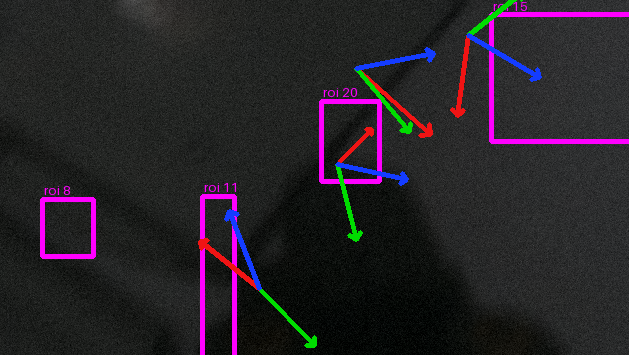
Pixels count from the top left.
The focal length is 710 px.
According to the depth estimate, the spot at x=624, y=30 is 14.5 centimetres from the camera.
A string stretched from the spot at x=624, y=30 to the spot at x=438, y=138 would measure 4.7 centimetres.
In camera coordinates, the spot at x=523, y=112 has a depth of 13.5 centimetres.
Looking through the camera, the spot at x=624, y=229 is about 12.5 centimetres away.
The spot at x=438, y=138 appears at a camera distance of 13.2 centimetres.
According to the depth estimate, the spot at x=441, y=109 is 13.5 centimetres from the camera.
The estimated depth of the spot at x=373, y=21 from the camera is 14.3 centimetres.
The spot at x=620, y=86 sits 13.9 centimetres from the camera.
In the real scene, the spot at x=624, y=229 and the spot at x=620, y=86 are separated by 3.0 centimetres, point to point.
